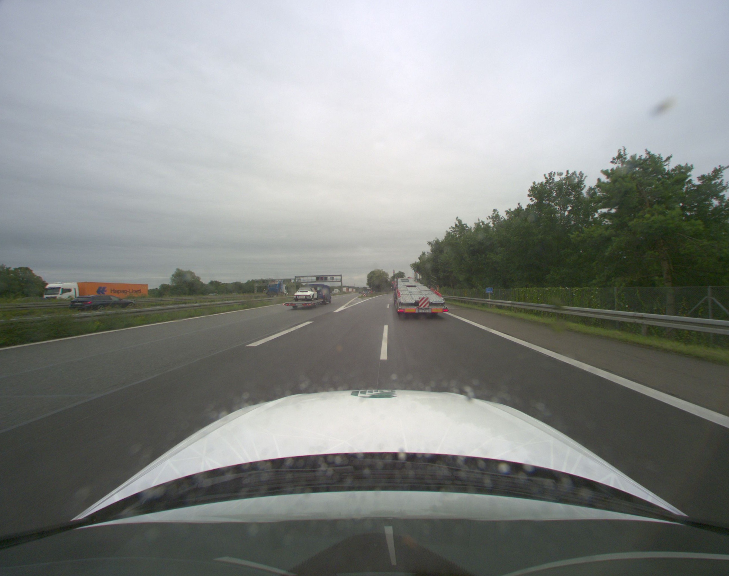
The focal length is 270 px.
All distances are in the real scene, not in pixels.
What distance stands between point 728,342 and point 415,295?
11336 millimetres

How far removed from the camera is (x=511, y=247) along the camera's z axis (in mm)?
21111

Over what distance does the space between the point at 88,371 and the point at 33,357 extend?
2.92 meters

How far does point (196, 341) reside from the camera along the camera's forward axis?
855cm

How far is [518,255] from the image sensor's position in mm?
21808

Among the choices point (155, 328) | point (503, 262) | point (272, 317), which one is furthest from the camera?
point (503, 262)

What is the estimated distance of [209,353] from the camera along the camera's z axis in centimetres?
690

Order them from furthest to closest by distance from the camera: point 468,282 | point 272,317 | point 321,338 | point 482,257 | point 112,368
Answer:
point 468,282 → point 482,257 → point 272,317 → point 321,338 → point 112,368

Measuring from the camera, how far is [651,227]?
1168 cm

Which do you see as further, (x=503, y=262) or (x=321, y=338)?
(x=503, y=262)

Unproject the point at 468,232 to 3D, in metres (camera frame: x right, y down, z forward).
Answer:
(12.75, -6.89, 35.30)

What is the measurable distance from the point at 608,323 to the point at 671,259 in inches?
179

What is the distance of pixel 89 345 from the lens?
26.6ft

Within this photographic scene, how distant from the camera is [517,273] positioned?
23.1 meters

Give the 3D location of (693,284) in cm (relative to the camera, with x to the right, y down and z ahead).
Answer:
(1579, -8, 1328)

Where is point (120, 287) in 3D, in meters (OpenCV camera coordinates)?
(-45.89, 0.11, 50.26)

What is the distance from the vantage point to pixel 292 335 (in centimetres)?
949

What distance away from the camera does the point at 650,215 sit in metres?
12.1

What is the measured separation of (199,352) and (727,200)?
15926 mm

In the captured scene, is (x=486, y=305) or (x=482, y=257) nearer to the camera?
(x=486, y=305)

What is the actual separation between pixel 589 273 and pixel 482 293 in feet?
27.6

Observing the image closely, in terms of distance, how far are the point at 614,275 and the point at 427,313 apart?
35.7 ft

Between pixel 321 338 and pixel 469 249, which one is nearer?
pixel 321 338
